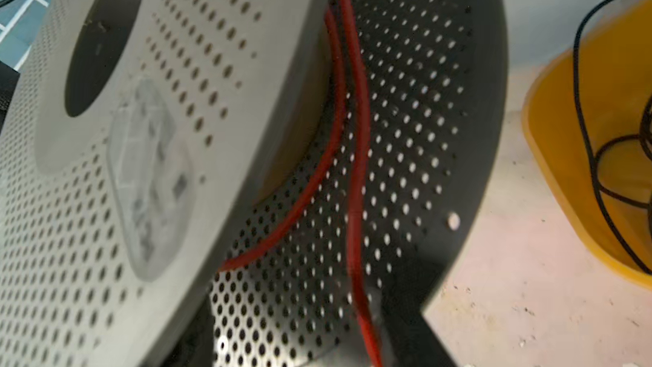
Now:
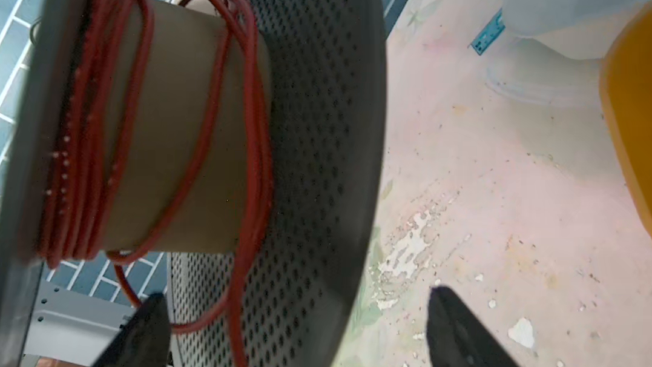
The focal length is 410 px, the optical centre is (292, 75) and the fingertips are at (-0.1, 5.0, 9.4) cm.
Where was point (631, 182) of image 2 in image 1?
[564, 205]
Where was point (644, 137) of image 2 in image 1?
[564, 168]
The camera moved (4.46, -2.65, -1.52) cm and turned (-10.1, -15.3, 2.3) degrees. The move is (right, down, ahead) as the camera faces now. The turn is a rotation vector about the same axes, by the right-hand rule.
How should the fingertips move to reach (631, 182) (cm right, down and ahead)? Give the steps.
Match in image 1: (564, 205)
Lens distortion: small
With the camera's turn undone = (564, 205) rotated by (10.1, 15.3, -2.3) degrees = (748, 136)
Parallax in x = 748 - 631 = 117 px
Pixels from centre = 748 - 292 = 456 px
Depth = (focal length * move right - pixels from centre * move ahead) / parallax = (410 * 4.46 - 456 * (-1.52)) / 117 = (1828.6 - (-693.12)) / 117 = 2521.72 / 117 = 21.6 cm
Right of the camera ≈ 17.9 cm
Down from the camera ≈ 5.2 cm
Offset = (right, down, depth) - fingertips = (17.9, 5.2, 21.6) - (-0.1, 5.0, 9.4) = (18.0, 0.2, 12.2) cm
Would closing now pinch that exact spot? no
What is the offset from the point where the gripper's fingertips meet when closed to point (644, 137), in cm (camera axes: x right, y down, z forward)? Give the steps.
Match in image 1: (564, 168)
Lens distortion: small
With the camera's turn undone = (564, 168) rotated by (10.1, 15.3, -2.3) degrees = (753, 92)
Parallax in x = 753 - 644 = 109 px
Pixels from centre = 753 - 292 = 461 px
Depth = (focal length * move right - pixels from centre * move ahead) / parallax = (410 * 4.46 - 461 * (-1.52)) / 109 = (1828.6 - (-700.72)) / 109 = 2529.32 / 109 = 23.2 cm
Right of the camera ≈ 19.9 cm
Down from the camera ≈ 3.2 cm
Offset = (right, down, depth) - fingertips = (19.9, 3.2, 23.2) - (-0.1, 5.0, 9.4) = (20.0, -1.8, 13.8) cm
Would closing now pinch that exact spot? no
